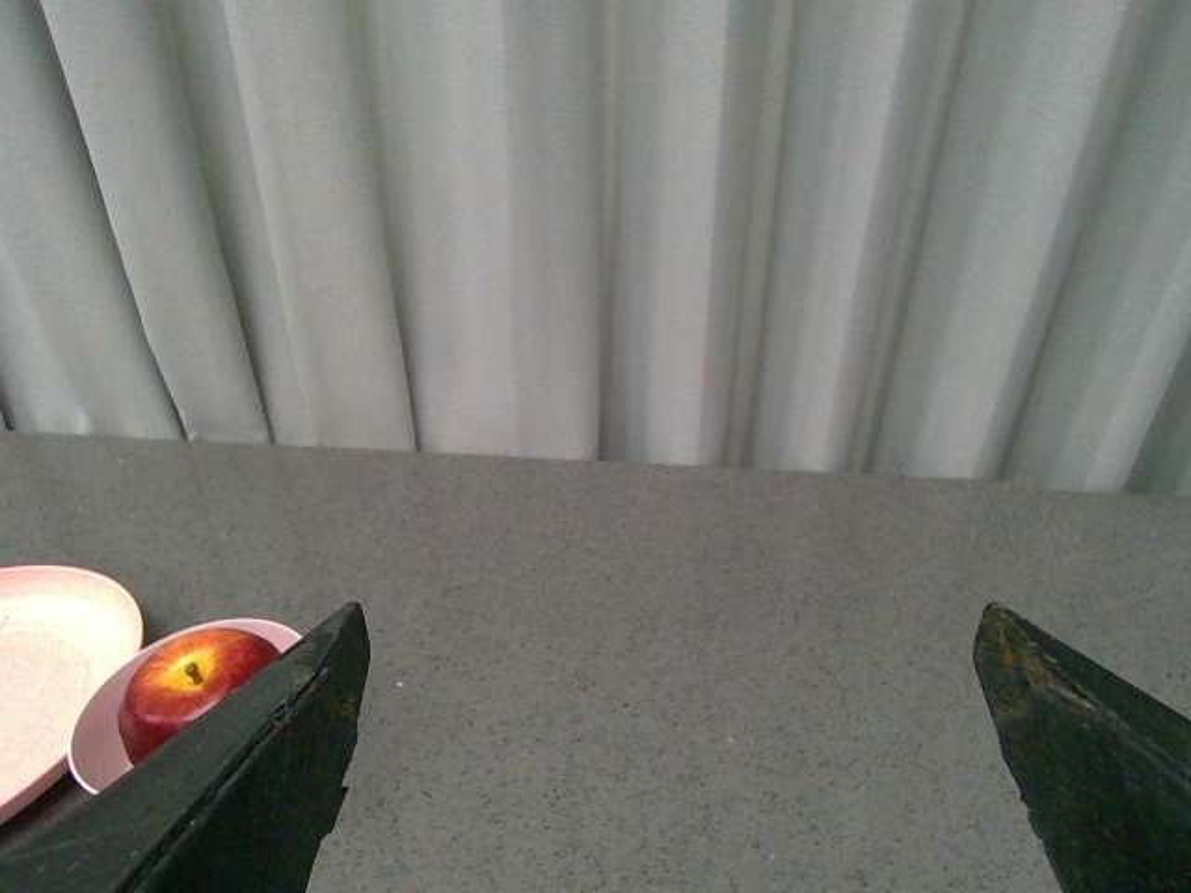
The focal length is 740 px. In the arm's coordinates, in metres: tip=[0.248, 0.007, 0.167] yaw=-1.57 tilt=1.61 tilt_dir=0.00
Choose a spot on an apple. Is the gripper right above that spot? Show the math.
Apple: pixel (185, 681)
Spot straight below the gripper: below the image
Offset right in the image ≈ -0.204 m
Offset up in the image ≈ 0.177 m
Image right, in the arm's axes = (cos(yaw), sin(yaw)) = (cos(-1.57), sin(-1.57)) = (0.001, -1.000)
Image up, in the arm's axes = (-sin(yaw), cos(yaw)) = (1.000, 0.001)
Move = offset right · image right + offset up · image up = -0.204 · (0.001, -1.000) + 0.177 · (1.000, 0.001) = (0.177, 0.204) m
Target = tip + move = (0.248, 0.007) + (0.177, 0.204) = (0.425, 0.211) m
Length of the move = √(0.177² + 0.204²) = 0.270 m
Lined up (within 0.02 m)? 0.270 ≥ 0.02, so no
